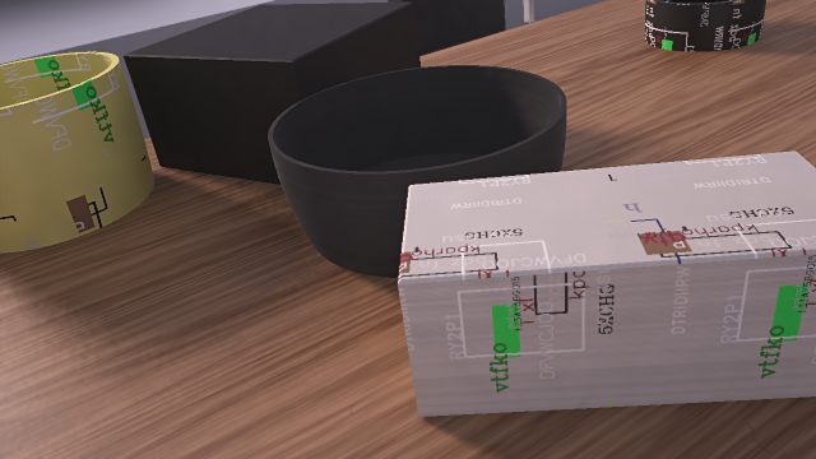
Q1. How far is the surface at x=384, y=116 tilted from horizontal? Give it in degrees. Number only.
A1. 83

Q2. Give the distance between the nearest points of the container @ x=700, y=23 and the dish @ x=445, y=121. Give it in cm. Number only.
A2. 18.3

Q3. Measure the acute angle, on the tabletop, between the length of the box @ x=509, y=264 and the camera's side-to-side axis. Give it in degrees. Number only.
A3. 3

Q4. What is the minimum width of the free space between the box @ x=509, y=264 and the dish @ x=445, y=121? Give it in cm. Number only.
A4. 0.8

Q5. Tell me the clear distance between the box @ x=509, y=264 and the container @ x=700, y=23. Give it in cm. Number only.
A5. 24.7

